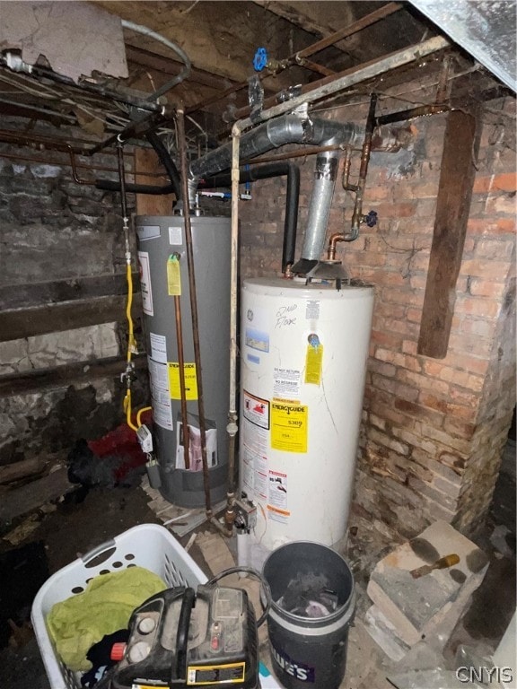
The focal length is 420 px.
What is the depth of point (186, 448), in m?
1.813
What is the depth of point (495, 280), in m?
1.295
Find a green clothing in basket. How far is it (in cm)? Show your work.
Pixel: (99, 612)
Edges: (56, 648), (151, 571)
Size in pixels = √((151 - 56)² + (648 - 571)²) = 122 px
True size ≈ 37.6 cm
Depth = focal length × true size / size in pixels = 420 × 37.6 / 122 = 129.4 cm
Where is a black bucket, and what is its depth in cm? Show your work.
Pixel: (301, 631)
Edges: (306, 541), (313, 688)
Size in pixels = √((313 - 306)² + (688 - 541)²) = 147 px
True size ≈ 43.2 cm
Depth = focal length × true size / size in pixels = 420 × 43.2 / 147 = 123.4 cm
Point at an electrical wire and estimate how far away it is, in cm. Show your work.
Pixel: (169, 45)
Edges: (124, 19), (179, 82)
Size in pixels = √((179 - 124)² + (82 - 19)²) = 84 px
True size ≈ 24.7 cm
Depth = focal length × true size / size in pixels = 420 × 24.7 / 84 = 123.5 cm
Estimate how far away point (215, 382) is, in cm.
183.2
